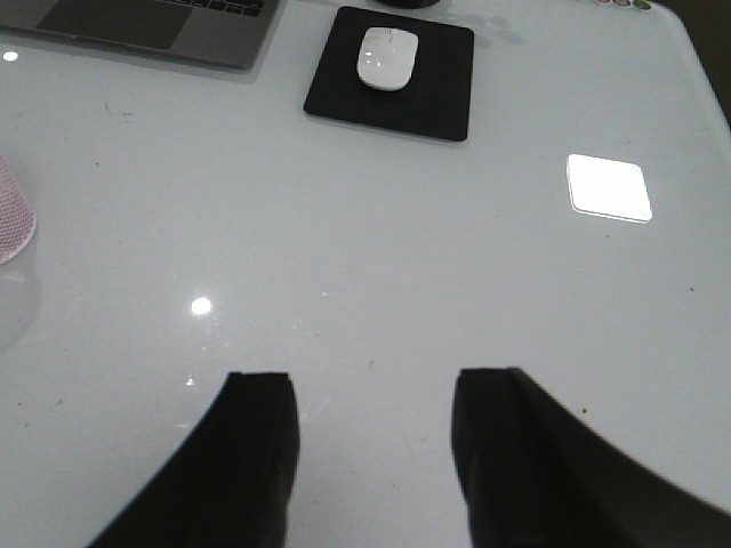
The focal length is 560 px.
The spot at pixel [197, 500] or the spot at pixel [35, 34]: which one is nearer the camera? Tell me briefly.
The spot at pixel [197, 500].
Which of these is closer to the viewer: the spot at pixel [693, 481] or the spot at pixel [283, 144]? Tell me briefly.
The spot at pixel [693, 481] is the nearer one.
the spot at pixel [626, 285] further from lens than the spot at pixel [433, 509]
yep
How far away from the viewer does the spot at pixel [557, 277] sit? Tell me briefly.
Approximately 46.2 cm.
